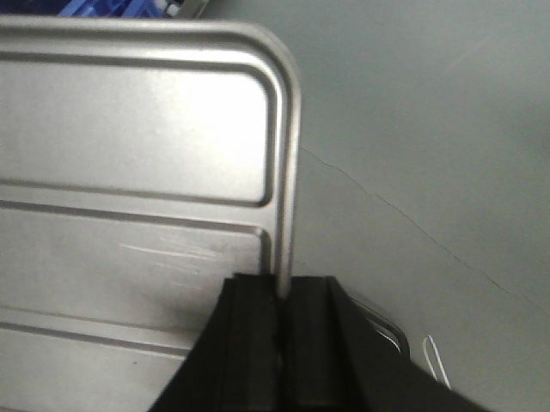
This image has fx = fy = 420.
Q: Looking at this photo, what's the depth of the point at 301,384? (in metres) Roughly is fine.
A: It's 0.08 metres away.
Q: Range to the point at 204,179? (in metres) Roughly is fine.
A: 0.11 metres, roughly.
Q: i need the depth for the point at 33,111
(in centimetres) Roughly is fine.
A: Around 11 centimetres.
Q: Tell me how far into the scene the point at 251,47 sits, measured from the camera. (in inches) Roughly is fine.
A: About 4 inches.
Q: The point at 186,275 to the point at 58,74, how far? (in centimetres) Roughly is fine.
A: roughly 6 centimetres
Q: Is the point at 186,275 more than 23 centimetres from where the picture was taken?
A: nope
